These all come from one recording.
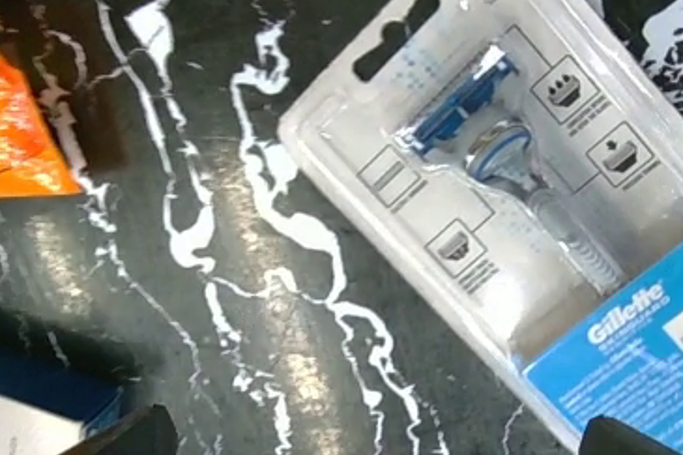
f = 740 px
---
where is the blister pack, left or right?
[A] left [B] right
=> [B]
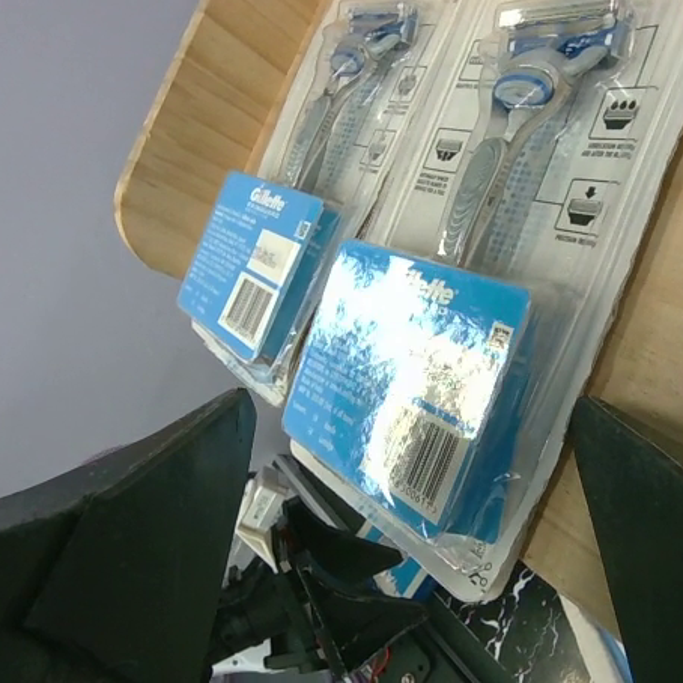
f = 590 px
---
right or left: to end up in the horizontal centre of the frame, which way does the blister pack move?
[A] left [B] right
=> [A]
